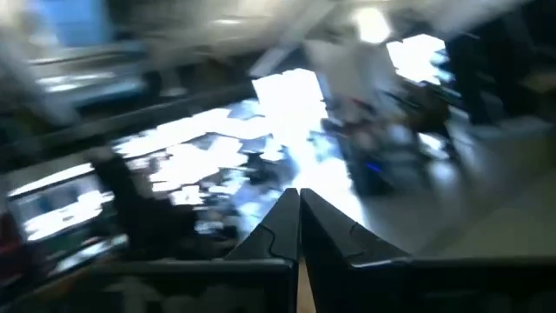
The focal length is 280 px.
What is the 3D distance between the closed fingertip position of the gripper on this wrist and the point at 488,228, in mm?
2356

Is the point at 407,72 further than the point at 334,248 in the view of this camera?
Yes

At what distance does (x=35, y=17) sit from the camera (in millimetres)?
2427

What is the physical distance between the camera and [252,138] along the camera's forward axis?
383.3 cm

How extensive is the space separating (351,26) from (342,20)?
142mm

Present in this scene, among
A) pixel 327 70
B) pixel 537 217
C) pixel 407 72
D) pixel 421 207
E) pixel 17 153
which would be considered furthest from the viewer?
pixel 327 70

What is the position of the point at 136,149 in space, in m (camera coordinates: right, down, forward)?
(-1.730, -0.066, 3.497)

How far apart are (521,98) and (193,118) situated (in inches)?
147.63

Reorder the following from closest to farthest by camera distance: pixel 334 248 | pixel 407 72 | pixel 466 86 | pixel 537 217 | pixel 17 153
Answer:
pixel 334 248 → pixel 537 217 → pixel 17 153 → pixel 466 86 → pixel 407 72

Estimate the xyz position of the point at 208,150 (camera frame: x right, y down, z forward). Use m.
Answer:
(-0.894, -0.058, 3.710)

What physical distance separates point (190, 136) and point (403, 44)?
2.906 meters

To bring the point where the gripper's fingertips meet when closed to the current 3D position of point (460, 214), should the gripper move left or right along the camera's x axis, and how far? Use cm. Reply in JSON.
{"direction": "right", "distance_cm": 145.7}

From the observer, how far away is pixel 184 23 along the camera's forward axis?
126.89 inches

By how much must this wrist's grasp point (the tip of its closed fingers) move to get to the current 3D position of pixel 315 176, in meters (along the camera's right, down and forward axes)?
(0.533, 0.280, 3.808)

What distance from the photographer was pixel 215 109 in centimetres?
376.4

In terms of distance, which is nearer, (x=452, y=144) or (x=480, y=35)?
(x=480, y=35)

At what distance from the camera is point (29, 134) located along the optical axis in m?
2.990

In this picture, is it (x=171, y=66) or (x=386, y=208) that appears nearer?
(x=386, y=208)

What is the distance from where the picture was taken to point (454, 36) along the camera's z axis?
3.181 metres

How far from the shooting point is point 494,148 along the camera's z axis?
3197 millimetres

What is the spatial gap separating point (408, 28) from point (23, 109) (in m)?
4.405

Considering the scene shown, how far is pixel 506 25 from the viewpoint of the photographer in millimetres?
2889

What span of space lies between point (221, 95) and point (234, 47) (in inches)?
25.14

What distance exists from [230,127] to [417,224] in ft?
8.174

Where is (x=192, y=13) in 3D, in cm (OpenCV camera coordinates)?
(-95.0, -160.3, 318.4)

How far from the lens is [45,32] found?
2.552 m

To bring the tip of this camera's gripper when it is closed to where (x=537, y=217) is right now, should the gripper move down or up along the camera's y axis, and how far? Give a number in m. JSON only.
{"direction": "down", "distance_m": 0.390}
